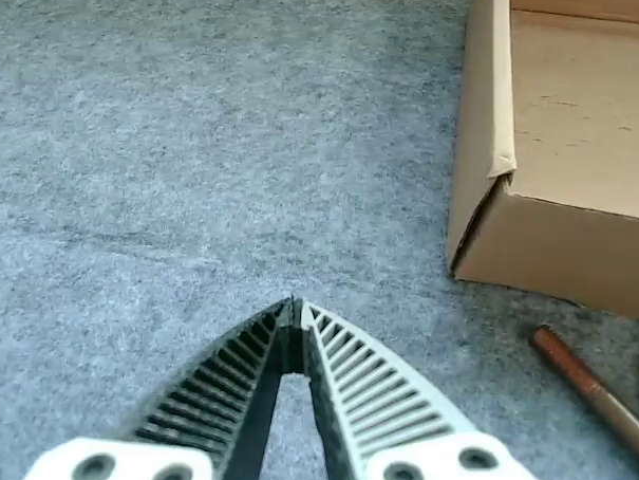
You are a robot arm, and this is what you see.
Comparing how far the lone bolt @ (590, 392) and the surface at (549, 123) are from the camera, the farther is the surface at (549, 123).
A string stretched from the surface at (246, 434) to the lone bolt @ (590, 392) would measure 123mm.
In camera coordinates, the surface at (433, 438) has a depth of 82mm.
The surface at (16, 434) sits 152mm from the camera.
From the viewpoint of this photo, the surface at (596, 81) is 227mm away.
In this image, the depth of the surface at (246, 434) is roughly 91mm.
